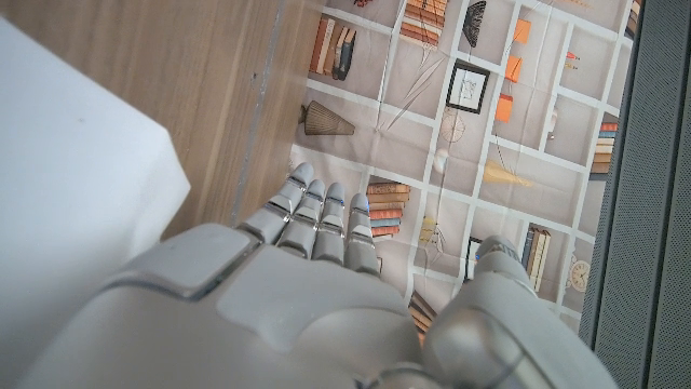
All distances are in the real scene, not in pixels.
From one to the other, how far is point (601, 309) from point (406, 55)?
1.472 m

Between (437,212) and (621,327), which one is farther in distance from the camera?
(621,327)

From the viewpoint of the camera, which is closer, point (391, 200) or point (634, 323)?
point (391, 200)

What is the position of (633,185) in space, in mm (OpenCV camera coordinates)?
(1375, -79, 1164)

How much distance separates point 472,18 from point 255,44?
61.3cm

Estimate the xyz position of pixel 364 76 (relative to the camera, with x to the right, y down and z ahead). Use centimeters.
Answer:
(3.5, -28.5, 58.3)

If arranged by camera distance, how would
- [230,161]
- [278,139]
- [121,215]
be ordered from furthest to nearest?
[278,139] → [230,161] → [121,215]

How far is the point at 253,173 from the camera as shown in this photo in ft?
1.079

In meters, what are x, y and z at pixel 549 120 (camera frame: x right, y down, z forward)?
(0.532, -0.204, 0.641)

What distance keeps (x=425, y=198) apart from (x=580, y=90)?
511mm

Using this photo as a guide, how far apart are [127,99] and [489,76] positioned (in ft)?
2.400

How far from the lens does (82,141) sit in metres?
0.076

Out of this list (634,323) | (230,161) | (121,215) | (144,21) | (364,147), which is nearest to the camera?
(121,215)

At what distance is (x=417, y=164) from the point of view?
601 mm

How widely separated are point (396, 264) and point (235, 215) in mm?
419

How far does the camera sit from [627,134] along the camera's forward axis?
4.026 feet

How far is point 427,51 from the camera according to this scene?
0.599 meters

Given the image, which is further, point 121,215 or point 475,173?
point 475,173

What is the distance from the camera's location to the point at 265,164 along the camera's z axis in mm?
371

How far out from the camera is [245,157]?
0.288 m

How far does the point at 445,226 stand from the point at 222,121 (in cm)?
54.9

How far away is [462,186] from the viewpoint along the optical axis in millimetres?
617

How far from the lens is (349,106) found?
579 mm
